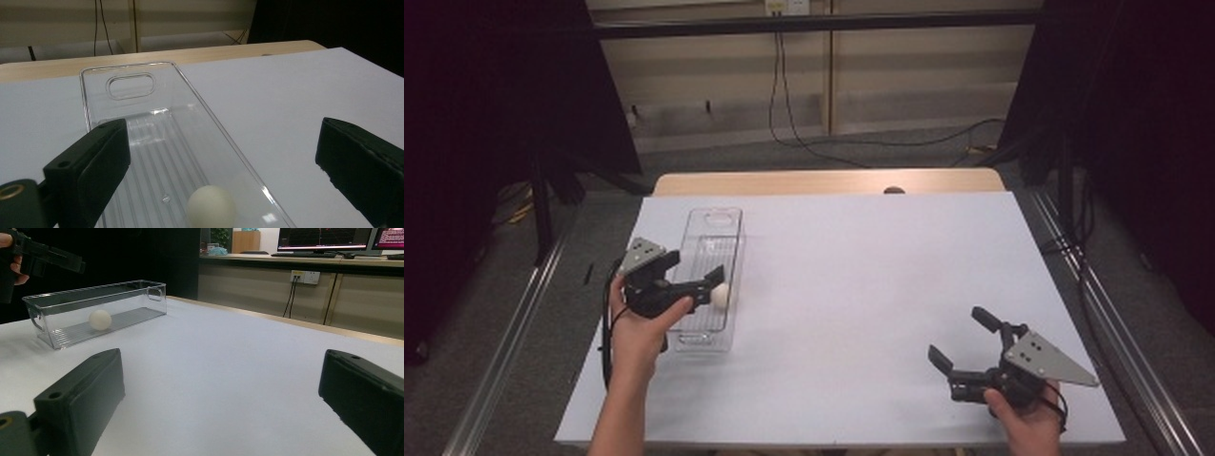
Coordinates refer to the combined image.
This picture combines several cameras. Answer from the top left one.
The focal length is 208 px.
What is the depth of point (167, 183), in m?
0.21
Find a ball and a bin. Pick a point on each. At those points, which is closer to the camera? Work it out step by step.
Ball: at (210, 208), depth ≈ 15.6 cm
Bin: at (144, 124), depth ≈ 26.1 cm
Depths: 15.6 < 26.1
Answer: ball
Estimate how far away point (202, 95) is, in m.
0.33
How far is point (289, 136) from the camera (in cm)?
28.6
